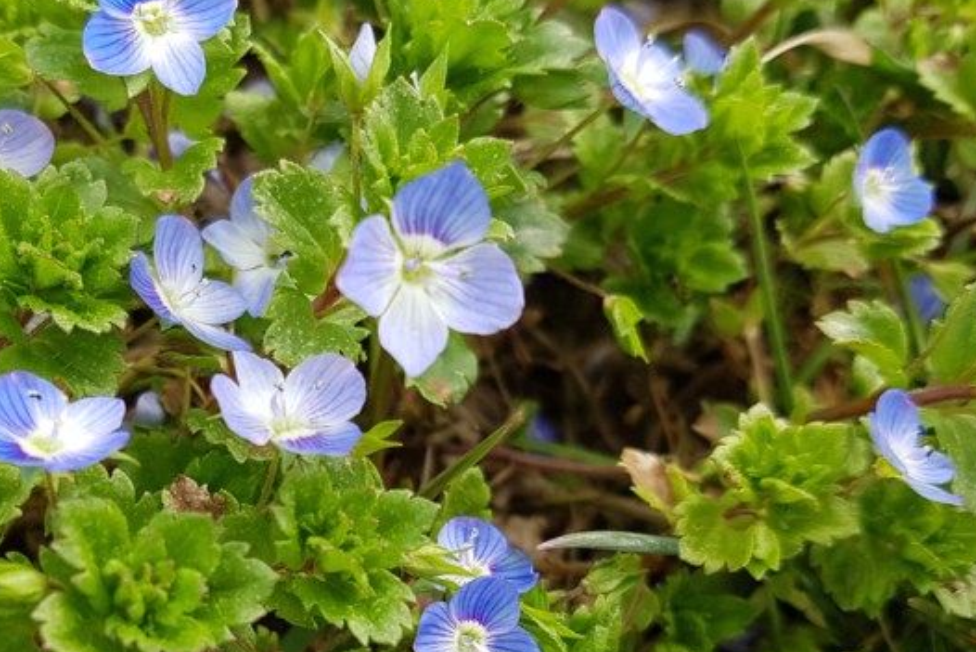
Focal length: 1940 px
Question: How wide does the blue flower near <431, 268> measure in metres? Roughly is fine.
Answer: 0.01

Question: So how far away from us is the blue flower near <431, 268> in this picture in metres? Roughly is fine.
Answer: 0.11

